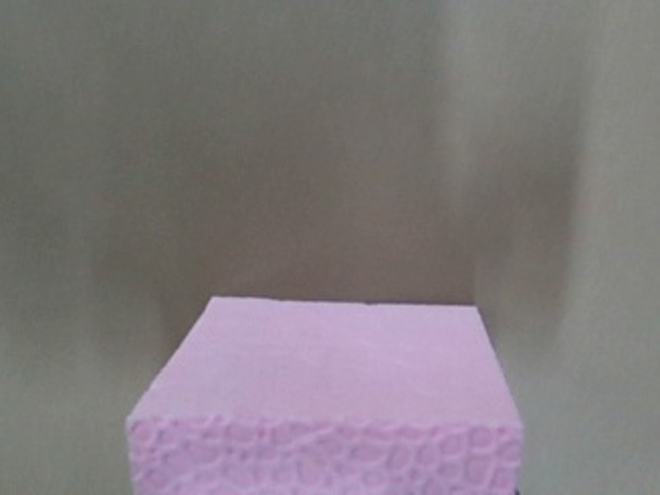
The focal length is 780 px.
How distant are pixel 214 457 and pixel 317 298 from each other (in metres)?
0.063

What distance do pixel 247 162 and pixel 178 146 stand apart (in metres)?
0.015

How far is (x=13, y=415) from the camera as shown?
0.184 m

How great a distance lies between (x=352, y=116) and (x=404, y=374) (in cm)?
6.1

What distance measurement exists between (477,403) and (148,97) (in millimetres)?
95

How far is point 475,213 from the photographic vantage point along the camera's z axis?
0.566 feet

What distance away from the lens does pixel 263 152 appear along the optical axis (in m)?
0.171

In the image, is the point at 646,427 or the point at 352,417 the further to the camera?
the point at 646,427

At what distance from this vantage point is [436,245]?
17.4 centimetres

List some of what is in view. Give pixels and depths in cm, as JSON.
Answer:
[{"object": "pink block", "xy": [321, 485], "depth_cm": 12.0}]

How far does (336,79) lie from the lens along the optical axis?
16.7 centimetres

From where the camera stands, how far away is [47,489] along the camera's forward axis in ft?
0.617

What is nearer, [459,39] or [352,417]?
[352,417]

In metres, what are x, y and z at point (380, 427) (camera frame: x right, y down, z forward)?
(0.008, 0.027, 0.117)

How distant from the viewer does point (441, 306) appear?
0.177 metres

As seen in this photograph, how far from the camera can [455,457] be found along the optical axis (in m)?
0.118

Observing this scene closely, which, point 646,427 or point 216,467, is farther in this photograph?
point 646,427

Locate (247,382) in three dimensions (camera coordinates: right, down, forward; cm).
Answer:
(-1.3, 2.2, 13.1)
